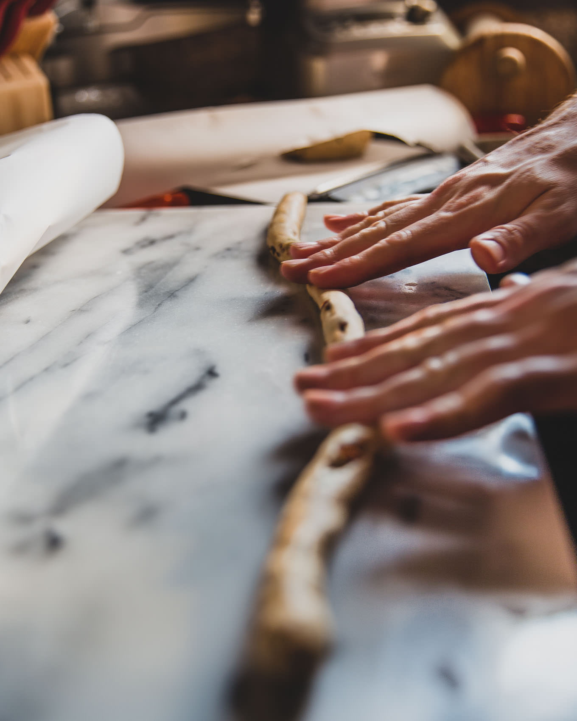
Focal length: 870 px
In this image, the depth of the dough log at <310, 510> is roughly 51 cm.
